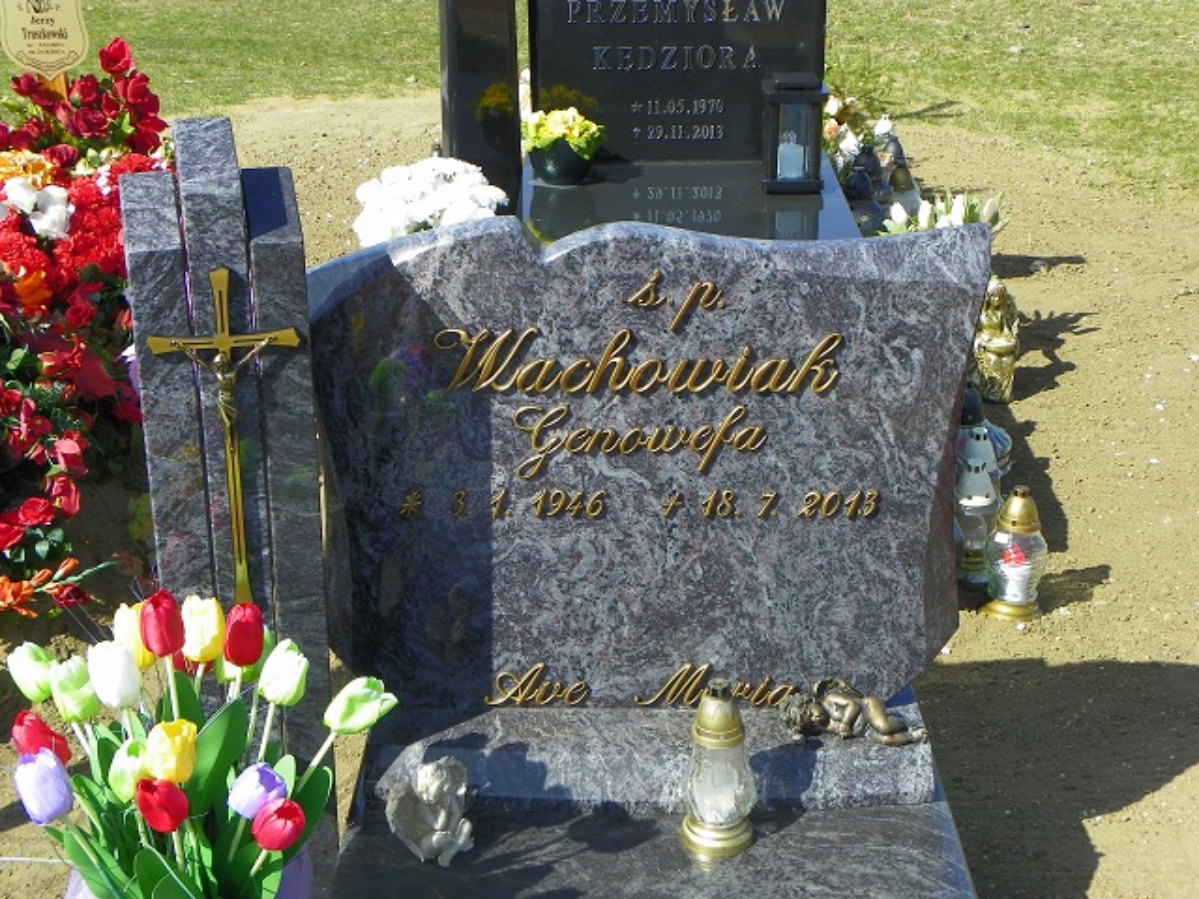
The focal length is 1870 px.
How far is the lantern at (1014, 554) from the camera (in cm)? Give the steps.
Endpoints: (1026, 486), (1005, 620)
Physical span ≈ 23.5 cm
Span in the image = √((1026 - 1005)² + (620 - 486)²) = 136 px
Distance = focal length × physical span / span in the image = 1870 × 23.5 / 136 = 323.1 cm
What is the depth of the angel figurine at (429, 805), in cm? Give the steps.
Endpoints: (441, 757), (441, 867)
Physical span ≈ 12.4 cm
Span in the image = 867 - 757 = 110 px
Distance = focal length × physical span / span in the image = 1870 × 12.4 / 110 = 210.8 cm
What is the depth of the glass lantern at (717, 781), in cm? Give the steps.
Endpoints: (726, 680), (711, 862)
Physical span ≈ 20.4 cm
Span in the image = √((726 - 711)² + (862 - 680)²) = 183 px
Distance = focal length × physical span / span in the image = 1870 × 20.4 / 183 = 208.5 cm
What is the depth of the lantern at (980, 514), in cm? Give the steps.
Endpoints: (976, 457), (976, 586)
Physical span ≈ 23.0 cm
Span in the image = 586 - 457 = 129 px
Distance = focal length × physical span / span in the image = 1870 × 23.0 / 129 = 333.4 cm
